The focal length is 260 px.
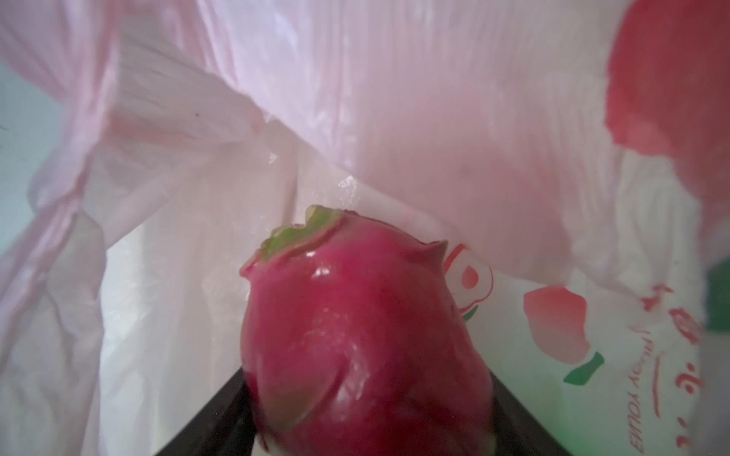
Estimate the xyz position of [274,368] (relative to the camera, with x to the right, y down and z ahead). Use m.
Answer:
(-0.024, 0.036, 0.069)

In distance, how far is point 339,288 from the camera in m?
0.071

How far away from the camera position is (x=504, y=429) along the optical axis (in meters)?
0.068

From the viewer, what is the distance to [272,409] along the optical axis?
0.219ft

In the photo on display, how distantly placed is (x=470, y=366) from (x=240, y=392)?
68 mm

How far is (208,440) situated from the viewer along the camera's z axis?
62 mm

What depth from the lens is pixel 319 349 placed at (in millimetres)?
66

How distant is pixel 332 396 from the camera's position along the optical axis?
0.204 feet

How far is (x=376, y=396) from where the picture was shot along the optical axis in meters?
0.061

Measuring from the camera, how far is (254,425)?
82 mm

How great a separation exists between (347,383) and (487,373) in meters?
0.045

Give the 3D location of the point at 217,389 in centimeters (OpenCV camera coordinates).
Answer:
(-8.9, 9.4, 15.5)

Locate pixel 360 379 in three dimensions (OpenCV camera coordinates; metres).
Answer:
(-0.001, 0.035, 0.062)

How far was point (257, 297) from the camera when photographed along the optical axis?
77 mm

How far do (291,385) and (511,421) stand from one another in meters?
0.057
